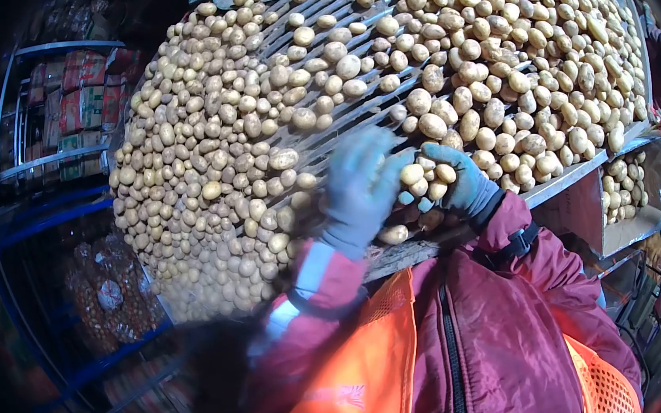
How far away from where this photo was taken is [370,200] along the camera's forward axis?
11.77 inches

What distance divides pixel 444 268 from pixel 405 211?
156 millimetres

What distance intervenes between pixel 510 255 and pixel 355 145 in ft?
0.910

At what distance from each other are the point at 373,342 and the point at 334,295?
0.098 m

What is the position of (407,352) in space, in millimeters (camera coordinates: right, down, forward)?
(65, 126, 175)

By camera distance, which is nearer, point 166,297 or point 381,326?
point 381,326

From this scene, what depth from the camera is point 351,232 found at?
311mm

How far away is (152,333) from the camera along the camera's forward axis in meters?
1.436

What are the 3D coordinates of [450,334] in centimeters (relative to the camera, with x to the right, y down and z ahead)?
(9.9, 10.8, 16.5)

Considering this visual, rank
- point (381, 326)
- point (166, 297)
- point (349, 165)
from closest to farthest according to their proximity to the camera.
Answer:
point (381, 326)
point (349, 165)
point (166, 297)

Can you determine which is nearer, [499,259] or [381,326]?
[381,326]

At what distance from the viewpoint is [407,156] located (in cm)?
32.9

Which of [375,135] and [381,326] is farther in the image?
[375,135]

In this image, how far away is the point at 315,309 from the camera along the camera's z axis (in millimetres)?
321

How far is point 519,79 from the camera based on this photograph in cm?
30.2

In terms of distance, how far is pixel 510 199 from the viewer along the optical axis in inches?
11.13

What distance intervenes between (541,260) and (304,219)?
0.479 m

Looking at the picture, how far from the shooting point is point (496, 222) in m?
0.290

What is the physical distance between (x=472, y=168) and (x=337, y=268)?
0.235 metres

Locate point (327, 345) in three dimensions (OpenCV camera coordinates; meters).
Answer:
(-0.006, 0.193, 0.299)

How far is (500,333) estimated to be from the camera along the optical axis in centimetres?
14.0

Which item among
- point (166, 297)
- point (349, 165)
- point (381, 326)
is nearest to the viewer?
point (381, 326)

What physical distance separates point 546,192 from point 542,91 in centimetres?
20.3
